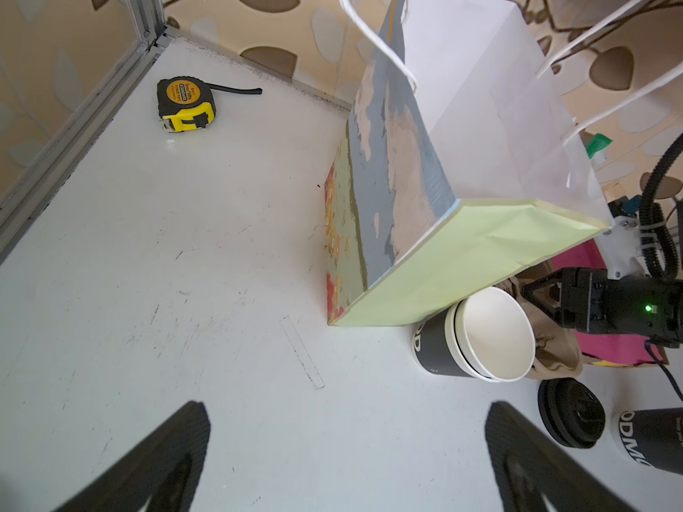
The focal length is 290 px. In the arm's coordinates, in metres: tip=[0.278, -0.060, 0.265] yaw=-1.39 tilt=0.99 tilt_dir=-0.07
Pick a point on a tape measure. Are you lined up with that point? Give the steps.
Tape measure: pixel (186, 103)
Spot straight below the gripper: (267, 415)
Error right in the picture ~ -0.153 m
Error up in the picture ~ 0.347 m
Picture right, in the arm's axes = (cos(yaw), sin(yaw)) = (cos(-1.39), sin(-1.39)) = (0.180, -0.984)
Picture up, in the arm's axes = (-sin(yaw), cos(yaw)) = (0.984, 0.180)
Move = error right * picture right + error up * picture up = -0.153 * (0.180, -0.984) + 0.347 * (0.984, 0.180) = (0.314, 0.213) m
Goal = tip + move = (0.278, -0.060) + (0.314, 0.213) = (0.592, 0.153) m
Length of the move = sqrt(0.314**2 + 0.213**2) = 0.379 m
Lined up (within 0.02 m)? 0.379 >= 0.02, so no
